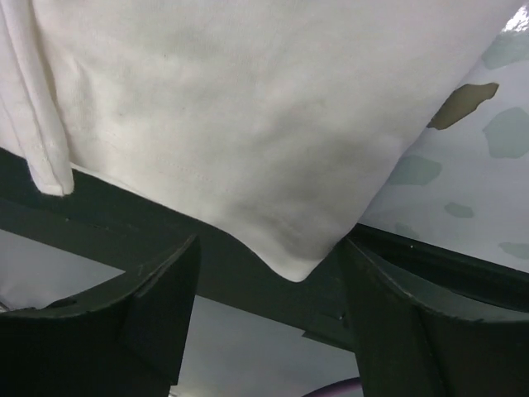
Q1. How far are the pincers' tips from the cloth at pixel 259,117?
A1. roughly 5.8 cm

